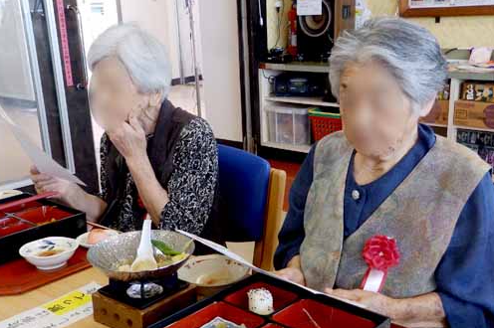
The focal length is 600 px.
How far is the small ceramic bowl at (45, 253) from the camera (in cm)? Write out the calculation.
Edges: (20, 256), (79, 242)
True size ~ 12.5 cm
Size in the image = sqrt((79 - 20)**2 + (256 - 242)**2) = 61 px
Depth = focal length * true size / size in the image = 600 * 12.5 / 61 = 123.0 cm
